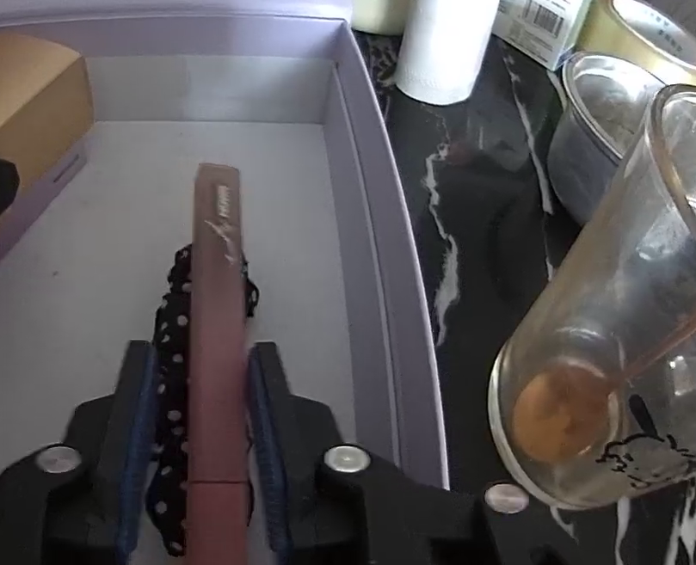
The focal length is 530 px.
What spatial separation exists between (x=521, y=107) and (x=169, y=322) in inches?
9.16

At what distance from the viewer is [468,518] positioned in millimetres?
77

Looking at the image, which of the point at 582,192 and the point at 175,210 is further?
the point at 582,192

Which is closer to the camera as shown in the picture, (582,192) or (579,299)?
(579,299)

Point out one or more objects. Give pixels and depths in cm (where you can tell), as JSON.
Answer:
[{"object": "slim pink box", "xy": [218, 319], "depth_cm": 12.5}, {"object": "black marbled tabletop", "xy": [471, 190], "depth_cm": 23.4}, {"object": "open lilac gift box", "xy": [377, 233], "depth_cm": 15.6}, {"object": "tape roll", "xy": [643, 35]}, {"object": "foil bowl", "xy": [600, 138], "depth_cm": 18.8}]

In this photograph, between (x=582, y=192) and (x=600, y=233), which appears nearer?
(x=600, y=233)

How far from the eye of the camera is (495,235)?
0.221 metres

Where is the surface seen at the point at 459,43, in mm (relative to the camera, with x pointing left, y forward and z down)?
(-60, 237, -112)

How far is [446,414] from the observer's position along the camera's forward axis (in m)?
0.173

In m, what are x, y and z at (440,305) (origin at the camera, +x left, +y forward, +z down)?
(-0.035, 0.196, 0.009)

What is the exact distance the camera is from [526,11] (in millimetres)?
293

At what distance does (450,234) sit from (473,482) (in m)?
0.100

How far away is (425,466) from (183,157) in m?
0.157

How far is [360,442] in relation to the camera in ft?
0.500

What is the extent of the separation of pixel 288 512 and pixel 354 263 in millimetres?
110

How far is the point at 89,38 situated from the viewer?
6.86 inches

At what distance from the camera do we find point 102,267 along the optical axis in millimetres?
172

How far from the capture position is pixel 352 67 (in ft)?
0.594
